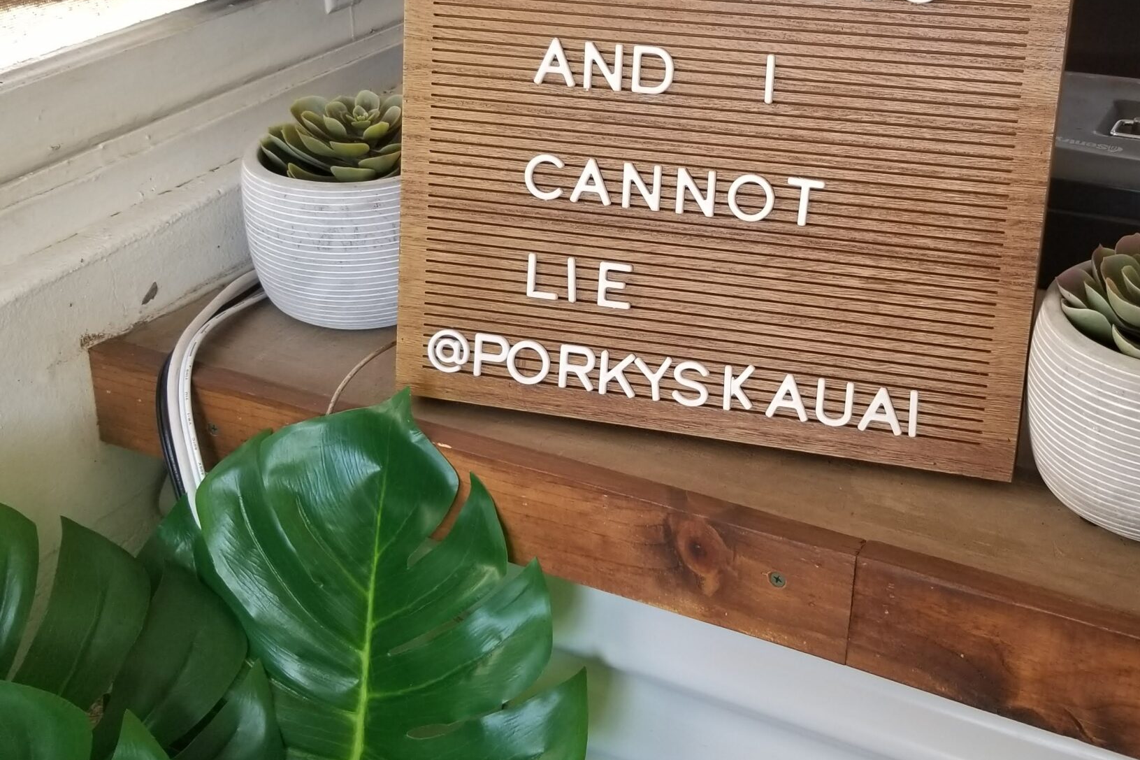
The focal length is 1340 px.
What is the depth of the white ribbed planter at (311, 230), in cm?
87.9
